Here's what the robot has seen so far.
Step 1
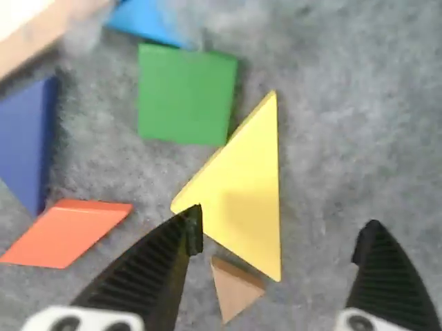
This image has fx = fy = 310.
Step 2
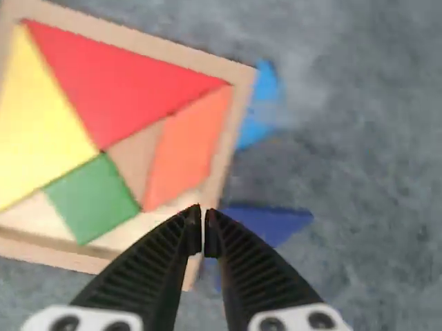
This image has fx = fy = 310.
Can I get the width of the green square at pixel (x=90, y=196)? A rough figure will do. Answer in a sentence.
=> To fit around the green square at pixel (x=90, y=196), the fingers should spread 4cm.
